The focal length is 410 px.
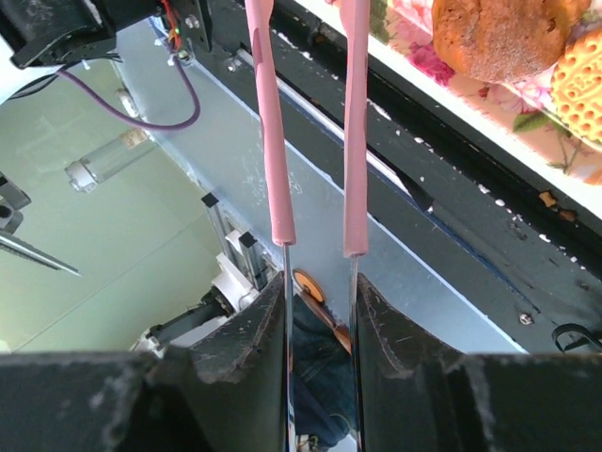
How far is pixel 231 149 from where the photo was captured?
22.50 inches

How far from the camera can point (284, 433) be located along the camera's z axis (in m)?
0.107

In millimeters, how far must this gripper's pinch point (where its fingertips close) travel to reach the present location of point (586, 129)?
130

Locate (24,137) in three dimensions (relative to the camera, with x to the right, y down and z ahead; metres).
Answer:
(-0.947, -0.306, 1.433)

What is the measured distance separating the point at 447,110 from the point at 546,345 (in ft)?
0.628

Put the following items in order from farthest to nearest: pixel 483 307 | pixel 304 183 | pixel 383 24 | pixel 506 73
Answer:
1. pixel 304 183
2. pixel 483 307
3. pixel 383 24
4. pixel 506 73

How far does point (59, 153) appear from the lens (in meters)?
1.484

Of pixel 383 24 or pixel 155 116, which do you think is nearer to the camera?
pixel 383 24

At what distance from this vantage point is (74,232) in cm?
154.3

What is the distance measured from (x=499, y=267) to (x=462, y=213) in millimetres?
49

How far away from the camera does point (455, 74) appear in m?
0.205

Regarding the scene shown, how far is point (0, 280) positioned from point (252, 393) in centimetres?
175.3

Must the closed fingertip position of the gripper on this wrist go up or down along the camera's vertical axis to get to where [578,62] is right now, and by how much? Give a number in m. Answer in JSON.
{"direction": "up", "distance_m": 0.082}

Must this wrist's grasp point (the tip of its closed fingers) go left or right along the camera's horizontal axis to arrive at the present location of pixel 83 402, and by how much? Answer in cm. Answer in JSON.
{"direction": "left", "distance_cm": 2.5}

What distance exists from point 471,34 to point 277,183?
0.110 metres

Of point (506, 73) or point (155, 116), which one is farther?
point (155, 116)

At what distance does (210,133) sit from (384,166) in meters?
0.355

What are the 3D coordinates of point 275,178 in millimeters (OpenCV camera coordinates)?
(-8, -15, 127)

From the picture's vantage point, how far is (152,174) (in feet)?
5.357

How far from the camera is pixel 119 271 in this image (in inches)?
64.27

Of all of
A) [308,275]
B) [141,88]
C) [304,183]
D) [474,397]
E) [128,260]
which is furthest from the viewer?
[128,260]

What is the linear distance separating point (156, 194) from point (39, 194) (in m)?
0.393

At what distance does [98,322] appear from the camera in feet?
5.317

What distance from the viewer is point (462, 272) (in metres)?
0.320

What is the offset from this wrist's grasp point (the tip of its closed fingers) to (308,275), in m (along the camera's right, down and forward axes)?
(0.006, 0.063, 0.522)

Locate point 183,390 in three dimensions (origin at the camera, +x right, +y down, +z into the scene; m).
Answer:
(-0.012, 0.017, 0.043)
